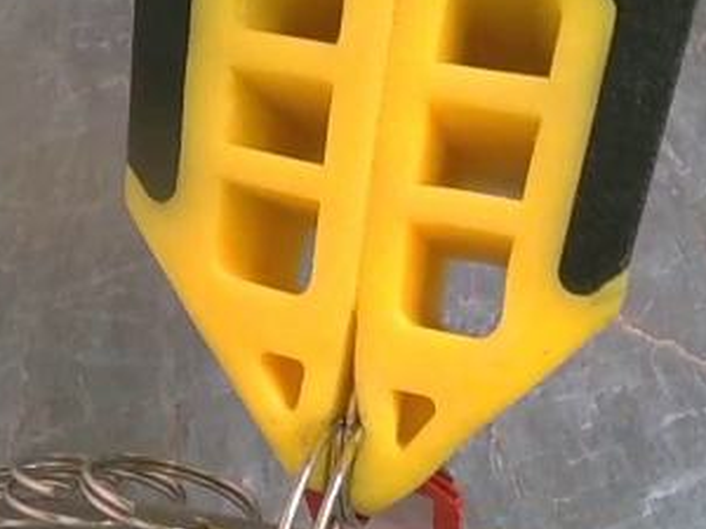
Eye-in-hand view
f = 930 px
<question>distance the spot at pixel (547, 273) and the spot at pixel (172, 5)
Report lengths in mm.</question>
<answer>44 mm</answer>
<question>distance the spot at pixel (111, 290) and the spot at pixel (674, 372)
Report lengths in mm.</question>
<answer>204 mm</answer>
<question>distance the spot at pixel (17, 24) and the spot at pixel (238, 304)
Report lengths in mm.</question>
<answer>395 mm</answer>
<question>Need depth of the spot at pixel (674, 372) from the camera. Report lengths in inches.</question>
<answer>12.4 in</answer>
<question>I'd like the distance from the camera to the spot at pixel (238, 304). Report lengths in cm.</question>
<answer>9.4 cm</answer>
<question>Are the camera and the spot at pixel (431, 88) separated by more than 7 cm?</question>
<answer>Yes</answer>
